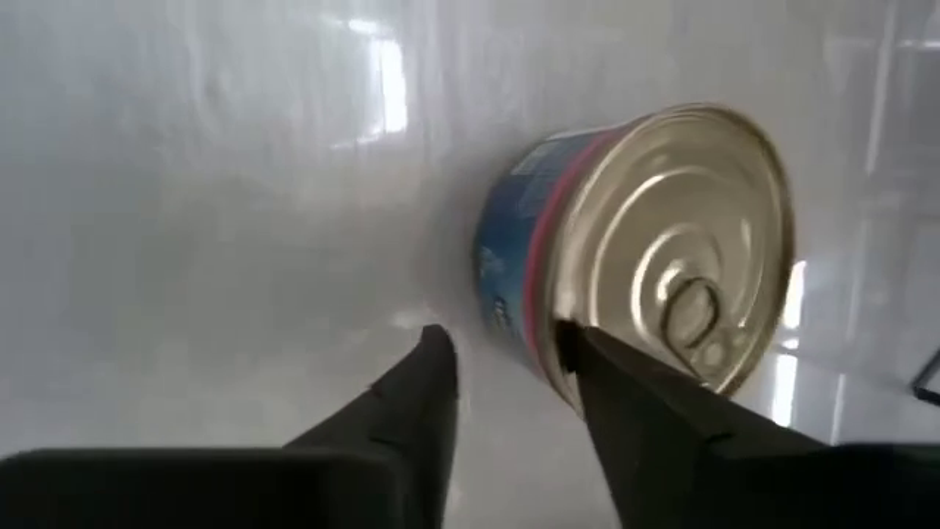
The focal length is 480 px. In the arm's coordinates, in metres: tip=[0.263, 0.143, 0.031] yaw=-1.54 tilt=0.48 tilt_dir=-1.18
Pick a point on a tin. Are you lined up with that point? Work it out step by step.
Tin: pixel (635, 240)
Spot straight below the gripper: (523, 347)
Gap right in the picture ≈ 0.024 m
Gap up in the picture ≈ 0.024 m
Picture right, in the arm's axes = (cos(yaw), sin(yaw)) = (cos(-1.54), sin(-1.54)) = (0.031, -1.000)
Picture up, in the arm's axes = (-sin(yaw), cos(yaw)) = (1.000, 0.031)
Move = gap right · picture right + gap up · picture up = 0.024 · (0.031, -1.000) + 0.024 · (1.000, 0.031) = (0.025, -0.023) m
New position = tip + move = (0.263, 0.143) + (0.025, -0.023) = (0.288, 0.120) m
Distance to move = √(0.025² + (-0.023)²) = 0.034 m
Lined up (within 0.02 m)? 0.034 ≥ 0.02, so no
